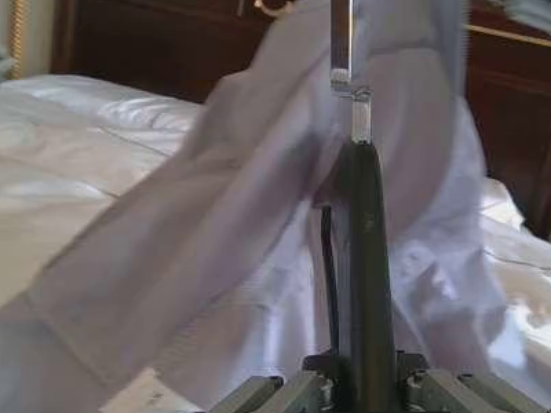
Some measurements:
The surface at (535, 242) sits 96.6cm from the camera.
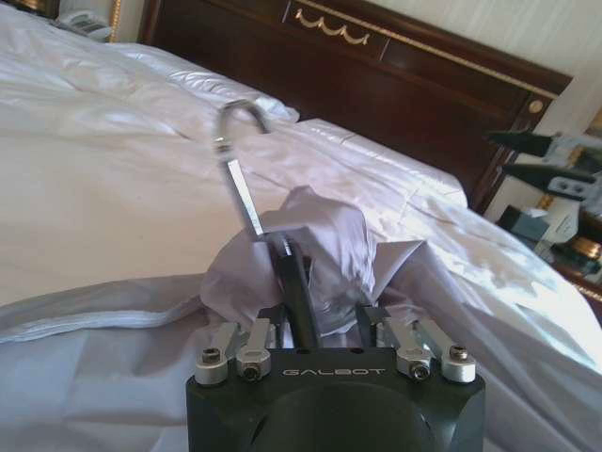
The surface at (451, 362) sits 12.7cm from the camera.
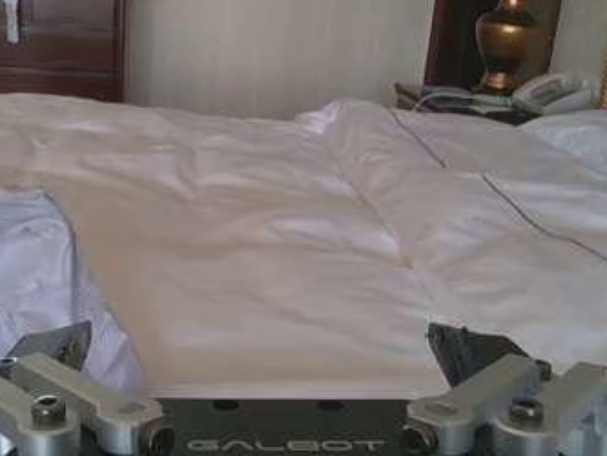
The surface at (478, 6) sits 364.4cm from the camera.
